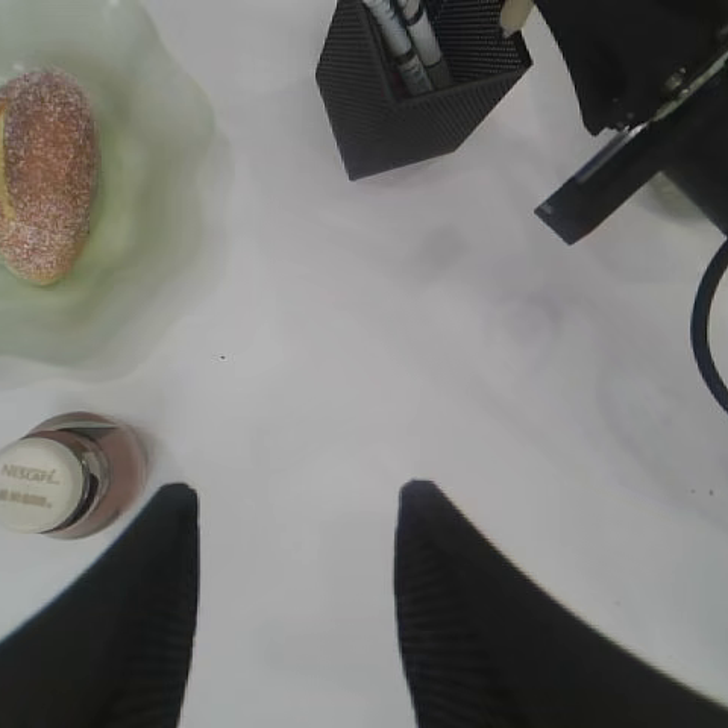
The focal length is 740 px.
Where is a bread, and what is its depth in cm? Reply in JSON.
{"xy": [32, 155], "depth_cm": 36.9}
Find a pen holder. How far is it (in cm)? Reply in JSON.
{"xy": [385, 129], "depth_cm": 37.8}
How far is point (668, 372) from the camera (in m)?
0.462
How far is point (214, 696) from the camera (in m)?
0.408
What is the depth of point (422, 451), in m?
0.439
